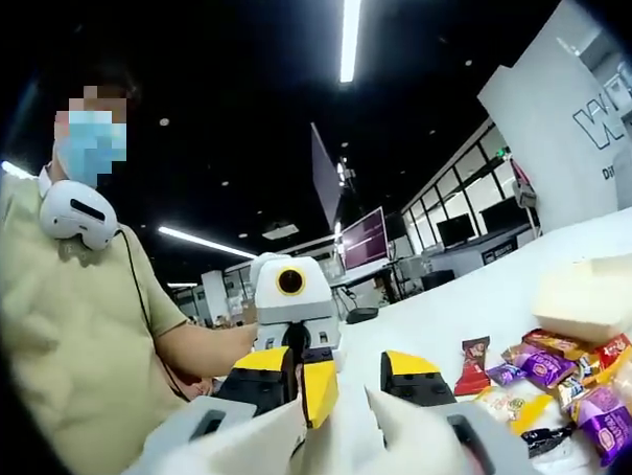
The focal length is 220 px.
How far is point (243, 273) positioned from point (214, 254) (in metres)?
0.865

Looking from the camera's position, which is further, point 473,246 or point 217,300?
point 217,300

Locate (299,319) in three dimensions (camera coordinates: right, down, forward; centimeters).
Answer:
(-1.7, 7.9, 20.3)

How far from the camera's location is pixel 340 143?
2.905m

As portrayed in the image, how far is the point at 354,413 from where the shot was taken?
17.2 cm

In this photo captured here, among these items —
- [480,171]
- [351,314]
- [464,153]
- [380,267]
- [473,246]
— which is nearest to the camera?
[351,314]

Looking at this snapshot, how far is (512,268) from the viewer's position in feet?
1.459

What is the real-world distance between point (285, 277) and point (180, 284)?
573.2 cm

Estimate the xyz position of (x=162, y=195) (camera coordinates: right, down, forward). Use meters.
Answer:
(-2.296, -0.666, 2.663)

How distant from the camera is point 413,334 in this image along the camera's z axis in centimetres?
34.6

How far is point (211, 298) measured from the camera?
4.767 m

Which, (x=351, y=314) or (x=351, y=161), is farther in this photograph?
(x=351, y=161)

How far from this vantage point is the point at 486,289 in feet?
1.309

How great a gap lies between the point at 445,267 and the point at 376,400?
9.597 ft

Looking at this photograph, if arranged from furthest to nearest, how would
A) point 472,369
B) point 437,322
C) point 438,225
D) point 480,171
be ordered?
point 480,171 > point 438,225 > point 437,322 > point 472,369

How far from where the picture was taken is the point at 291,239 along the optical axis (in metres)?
5.044

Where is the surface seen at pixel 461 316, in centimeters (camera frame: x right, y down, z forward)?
(26.7, 14.3, 32.4)

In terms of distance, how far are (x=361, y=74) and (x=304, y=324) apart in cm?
243.3

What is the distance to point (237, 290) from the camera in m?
4.816

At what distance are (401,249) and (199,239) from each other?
4590 mm

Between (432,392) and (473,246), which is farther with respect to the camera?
(473,246)

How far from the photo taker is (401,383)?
0.231 feet

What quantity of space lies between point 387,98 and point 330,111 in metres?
0.710
